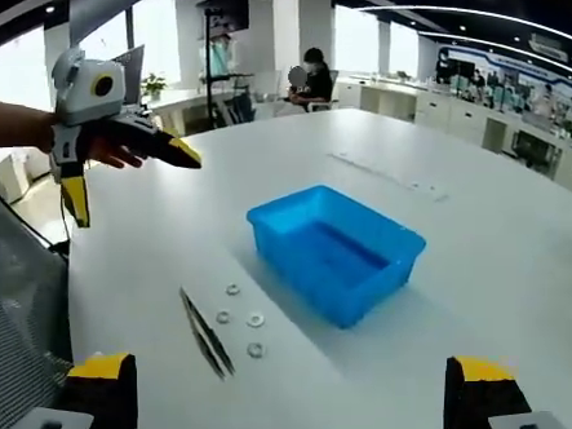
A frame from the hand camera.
[request] Identify whichever of the washers at pixel (253, 319) and pixel (271, 384) lies farther from the camera. Reply in plain English.
[reply] The washers at pixel (253, 319), I'd say.
[request] I'm trying to tell which is farther from the camera, pixel (141, 233) or pixel (252, 375). Reply in plain English.
[reply] That would be pixel (141, 233).
[request] Estimate the distance from the camera to pixel (364, 292). Reply in plain English.
[reply] Looks like 21.1 cm.
